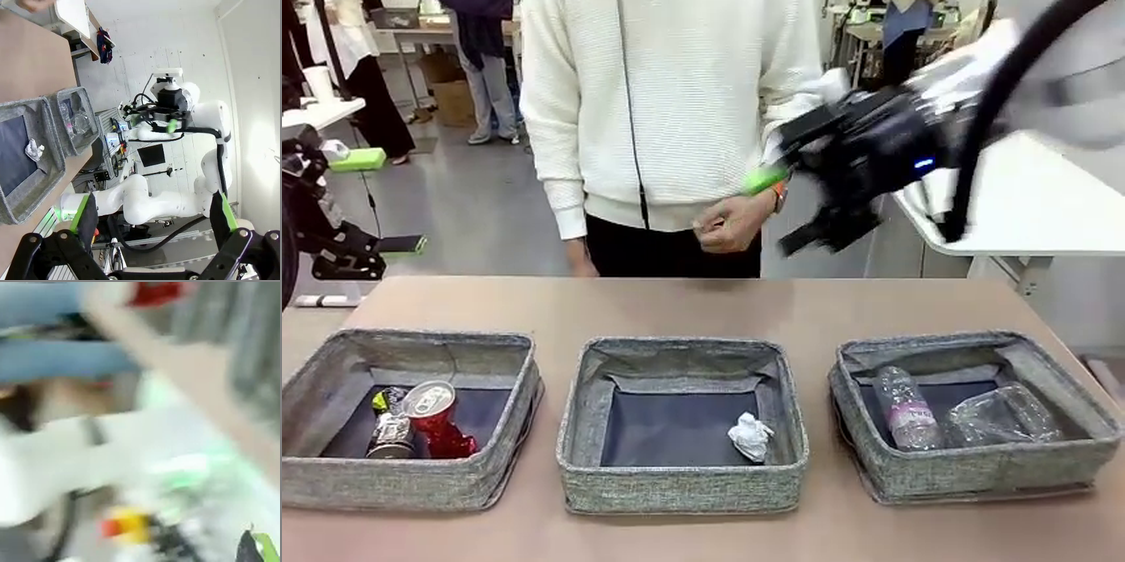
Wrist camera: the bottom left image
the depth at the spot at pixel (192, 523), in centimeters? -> 88.9
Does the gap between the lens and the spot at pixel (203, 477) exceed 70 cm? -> Yep
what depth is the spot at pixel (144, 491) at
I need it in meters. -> 0.869
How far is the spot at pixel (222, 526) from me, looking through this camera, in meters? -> 0.849
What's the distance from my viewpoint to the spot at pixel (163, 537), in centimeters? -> 96.3
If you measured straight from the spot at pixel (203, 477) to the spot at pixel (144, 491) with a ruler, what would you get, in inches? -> 3.9
